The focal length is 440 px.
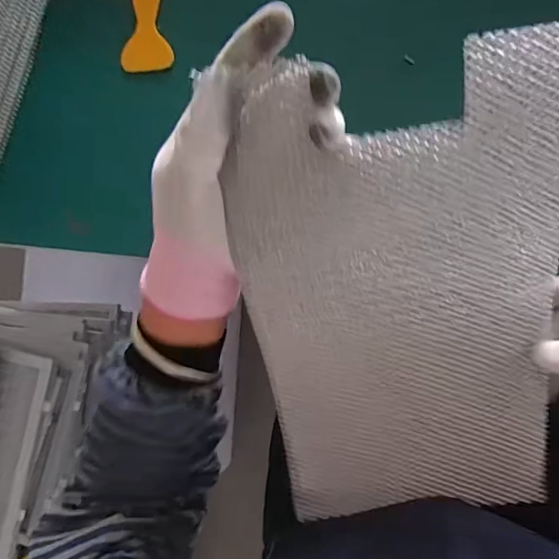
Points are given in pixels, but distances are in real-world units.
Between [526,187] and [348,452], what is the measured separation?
23.6 centimetres

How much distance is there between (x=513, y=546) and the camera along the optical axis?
21.9cm

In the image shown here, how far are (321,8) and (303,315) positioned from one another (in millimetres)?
324

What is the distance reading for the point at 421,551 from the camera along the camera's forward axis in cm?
22.7

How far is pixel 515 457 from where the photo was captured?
0.314 m

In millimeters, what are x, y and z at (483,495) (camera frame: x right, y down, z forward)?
(163, 172, 324)

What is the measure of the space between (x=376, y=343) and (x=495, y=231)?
10.8cm

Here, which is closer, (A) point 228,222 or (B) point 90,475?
(A) point 228,222

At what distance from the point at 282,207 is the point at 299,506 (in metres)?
0.244

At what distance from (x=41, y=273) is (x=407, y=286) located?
3.219 ft

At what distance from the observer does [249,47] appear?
22.8 centimetres

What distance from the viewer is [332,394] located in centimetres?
32.9

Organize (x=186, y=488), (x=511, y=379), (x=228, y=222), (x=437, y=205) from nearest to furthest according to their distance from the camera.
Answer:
(x=437, y=205), (x=228, y=222), (x=511, y=379), (x=186, y=488)

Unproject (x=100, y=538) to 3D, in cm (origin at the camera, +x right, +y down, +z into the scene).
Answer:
(-10.7, 16.1, 28.9)

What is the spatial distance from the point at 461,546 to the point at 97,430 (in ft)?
0.823

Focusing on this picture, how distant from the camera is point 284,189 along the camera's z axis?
256 mm

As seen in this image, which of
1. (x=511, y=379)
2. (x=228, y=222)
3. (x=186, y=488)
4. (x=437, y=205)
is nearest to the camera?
(x=437, y=205)

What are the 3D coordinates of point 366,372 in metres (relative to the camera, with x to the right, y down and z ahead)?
(0.066, 0.068, 0.315)

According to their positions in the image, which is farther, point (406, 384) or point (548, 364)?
point (406, 384)

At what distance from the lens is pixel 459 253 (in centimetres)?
25.9

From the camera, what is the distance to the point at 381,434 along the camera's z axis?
0.334m

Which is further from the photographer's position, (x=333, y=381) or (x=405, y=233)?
(x=333, y=381)

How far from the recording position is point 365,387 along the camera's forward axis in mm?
322
